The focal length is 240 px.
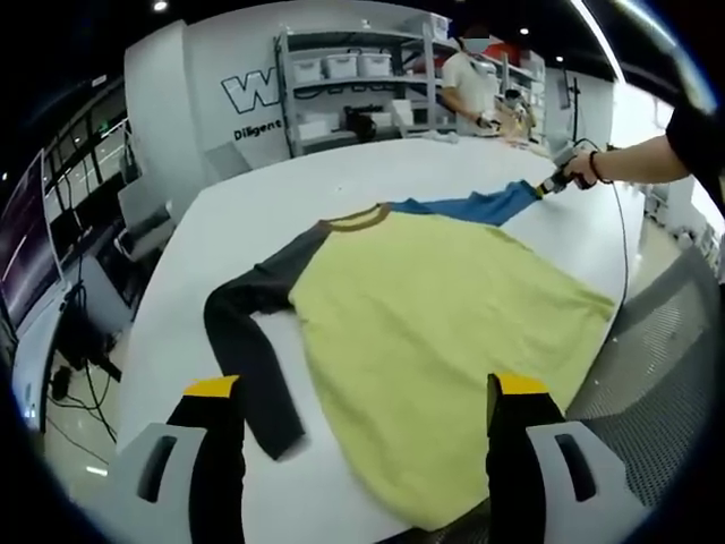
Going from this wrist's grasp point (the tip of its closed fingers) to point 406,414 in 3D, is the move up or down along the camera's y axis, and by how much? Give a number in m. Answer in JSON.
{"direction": "down", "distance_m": 0.064}

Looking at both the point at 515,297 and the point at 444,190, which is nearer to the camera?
the point at 515,297

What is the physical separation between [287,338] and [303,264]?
0.125 meters

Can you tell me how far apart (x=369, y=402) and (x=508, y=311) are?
0.589 ft

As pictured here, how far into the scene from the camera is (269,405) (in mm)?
177

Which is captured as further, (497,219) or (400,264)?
(497,219)

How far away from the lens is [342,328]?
243mm

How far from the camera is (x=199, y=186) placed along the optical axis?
5.974 feet

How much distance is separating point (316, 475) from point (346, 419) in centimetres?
5.6

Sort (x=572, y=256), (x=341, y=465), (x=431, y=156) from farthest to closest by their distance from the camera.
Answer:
1. (x=431, y=156)
2. (x=572, y=256)
3. (x=341, y=465)

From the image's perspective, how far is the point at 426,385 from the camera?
7.32 inches

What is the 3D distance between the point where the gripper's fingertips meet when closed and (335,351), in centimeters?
10.3

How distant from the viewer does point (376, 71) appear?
5.574 feet

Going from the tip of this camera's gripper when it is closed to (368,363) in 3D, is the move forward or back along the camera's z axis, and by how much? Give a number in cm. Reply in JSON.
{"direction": "forward", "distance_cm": 8.5}

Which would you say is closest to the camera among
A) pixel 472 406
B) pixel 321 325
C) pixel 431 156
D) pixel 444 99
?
pixel 472 406

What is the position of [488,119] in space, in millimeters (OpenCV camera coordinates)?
(786, -986, 1180)

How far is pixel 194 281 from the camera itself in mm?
335

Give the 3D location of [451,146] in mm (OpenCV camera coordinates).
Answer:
(397, -592, 978)

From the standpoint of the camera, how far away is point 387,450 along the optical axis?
14.6cm

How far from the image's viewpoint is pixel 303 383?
0.652ft

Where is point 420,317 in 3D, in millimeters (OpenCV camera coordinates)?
(56, 48, 245)

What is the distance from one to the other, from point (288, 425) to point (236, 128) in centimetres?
274.9

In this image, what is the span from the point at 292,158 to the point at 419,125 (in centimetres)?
144.9

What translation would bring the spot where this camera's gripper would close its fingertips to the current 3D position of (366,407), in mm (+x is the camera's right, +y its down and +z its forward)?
(2, 61, 52)

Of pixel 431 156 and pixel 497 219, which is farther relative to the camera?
pixel 431 156

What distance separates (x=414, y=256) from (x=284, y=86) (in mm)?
2584

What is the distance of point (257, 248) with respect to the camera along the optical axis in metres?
0.389
